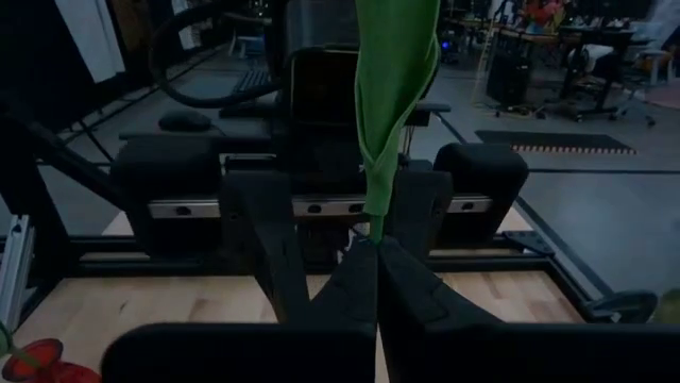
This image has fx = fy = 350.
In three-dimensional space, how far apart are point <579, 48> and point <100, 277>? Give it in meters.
approx. 5.10 m
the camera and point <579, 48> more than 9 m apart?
no
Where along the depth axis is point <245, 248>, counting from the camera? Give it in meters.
approx. 0.15 m
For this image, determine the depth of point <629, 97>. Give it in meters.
approx. 4.20 m
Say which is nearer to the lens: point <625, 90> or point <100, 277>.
point <100, 277>
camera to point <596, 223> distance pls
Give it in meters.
approx. 2.16 m
